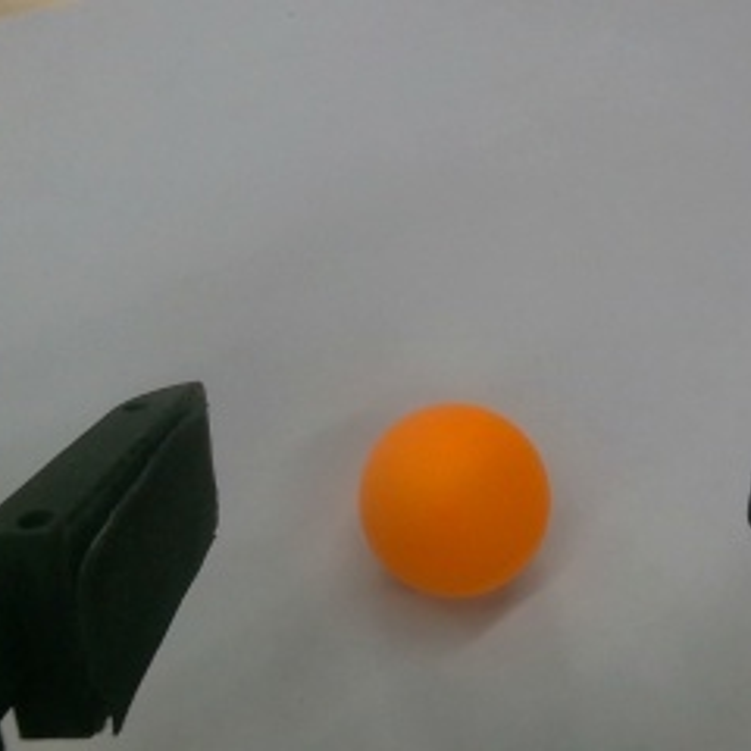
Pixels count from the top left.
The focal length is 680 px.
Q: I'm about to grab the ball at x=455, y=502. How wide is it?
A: 0.038 metres
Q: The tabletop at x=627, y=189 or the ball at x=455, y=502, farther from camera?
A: the tabletop
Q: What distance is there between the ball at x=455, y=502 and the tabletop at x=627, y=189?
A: 0.147 metres
